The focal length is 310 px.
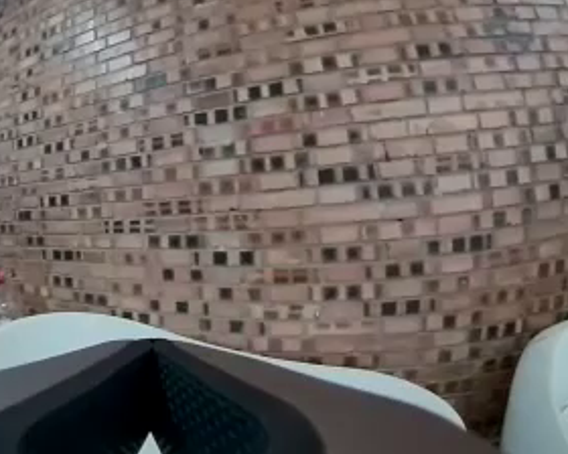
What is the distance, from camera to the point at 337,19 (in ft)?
3.076

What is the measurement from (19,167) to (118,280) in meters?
0.762

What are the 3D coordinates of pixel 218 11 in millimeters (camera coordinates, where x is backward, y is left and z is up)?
(-943, 183, 779)

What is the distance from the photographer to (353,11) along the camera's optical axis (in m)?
0.932

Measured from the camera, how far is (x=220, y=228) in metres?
1.022

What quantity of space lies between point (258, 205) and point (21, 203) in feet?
3.638

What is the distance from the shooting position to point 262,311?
104.4cm

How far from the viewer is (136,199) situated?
102.6 cm

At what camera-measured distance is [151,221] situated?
3.384 feet

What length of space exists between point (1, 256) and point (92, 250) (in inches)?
24.90

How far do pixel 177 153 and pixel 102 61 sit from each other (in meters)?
0.540

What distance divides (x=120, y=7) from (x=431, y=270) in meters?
1.507

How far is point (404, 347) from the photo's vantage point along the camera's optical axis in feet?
3.402

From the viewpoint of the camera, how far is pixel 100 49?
968 mm

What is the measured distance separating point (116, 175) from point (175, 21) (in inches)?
25.52

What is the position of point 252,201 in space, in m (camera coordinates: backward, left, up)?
(-1.010, 0.099, 0.082)

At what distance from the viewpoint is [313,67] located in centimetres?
95.8

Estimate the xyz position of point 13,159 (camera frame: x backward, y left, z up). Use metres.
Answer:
(-1.036, 1.254, 0.304)
